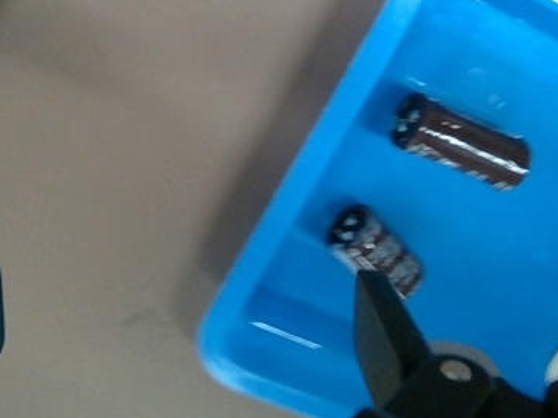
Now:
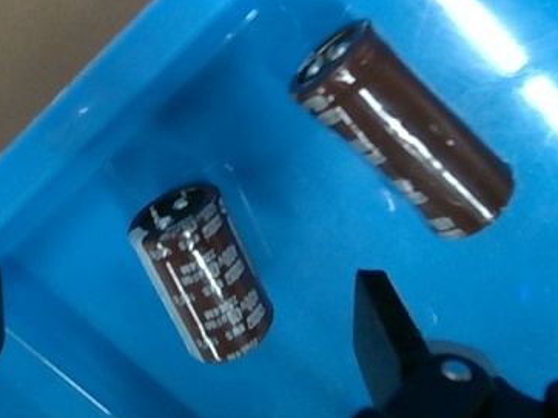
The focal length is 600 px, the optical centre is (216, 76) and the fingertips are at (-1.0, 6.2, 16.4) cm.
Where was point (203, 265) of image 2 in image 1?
[380, 251]
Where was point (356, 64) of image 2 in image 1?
[427, 122]
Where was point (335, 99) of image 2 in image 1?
[422, 144]
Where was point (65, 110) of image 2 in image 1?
[284, 198]
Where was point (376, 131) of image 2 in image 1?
[450, 152]
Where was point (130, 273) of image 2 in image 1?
[330, 269]
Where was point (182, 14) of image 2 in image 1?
[329, 132]
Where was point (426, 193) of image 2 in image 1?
[486, 173]
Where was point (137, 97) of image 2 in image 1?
[319, 179]
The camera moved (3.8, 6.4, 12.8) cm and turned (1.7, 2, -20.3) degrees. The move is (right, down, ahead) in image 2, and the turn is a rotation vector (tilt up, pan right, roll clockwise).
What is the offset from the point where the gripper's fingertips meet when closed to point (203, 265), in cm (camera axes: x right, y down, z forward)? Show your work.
Match in image 1: (380, 251)
Lens distortion: small
With the camera's turn undone = (380, 251) rotated by (-1.7, -2, 20.3) degrees = (286, 312)
Disparity in x = 286 - 203 = 83 px
Pixels from centre = 286 - 216 = 70 px
Depth = (focal length * move right - pixels from centre * move ahead) / disparity = (600 * 3.8 - 70 * 12.8) / 83 = (2280 - 896) / 83 = 1384 / 83 = 16.7 cm
Right of the camera = (x - centre x) * depth / focal length = (203 - 216) * 16.7 / 600 = -0.4 cm
Down from the camera = (y - centre y) * depth / focal length = (265 - 76) * 16.7 / 600 = 5.3 cm
Offset = (right, down, depth) - fingertips = (-0.4, 5.3, 16.7) - (-1.0, 6.2, 16.4) = (0.6, -0.9, 0.3) cm
If I closed now, would that point be between the fingertips? yes
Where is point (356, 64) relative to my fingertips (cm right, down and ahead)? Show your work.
Match in image 1: (427, 122)
Lens distortion: small
With the camera's turn undone = (427, 122) rotated by (-1.7, -2, 20.3) degrees = (373, 205)
Disparity in y = 205 - 64 = 141 px
Pixels from centre = 205 - 76 = 129 px
Depth = (focal length * move down - pixels from centre * move ahead) / disparity = (600 * 6.4 - 129 * 12.8) / 141 = (3840 - 1651.2) / 141 = 2188.8 / 141 = 15.5 cm
Right of the camera = (x - centre x) * depth / focal length = (356 - 216) * 15.5 / 600 = 3.6 cm
Down from the camera = (y - centre y) * depth / focal length = (64 - 76) * 15.5 / 600 = -0.3 cm
Offset = (right, down, depth) - fingertips = (3.6, -0.3, 15.5) - (-1.0, 6.2, 16.4) = (4.6, -6.5, -0.9) cm
If I closed now, would that point be between the fingertips? no
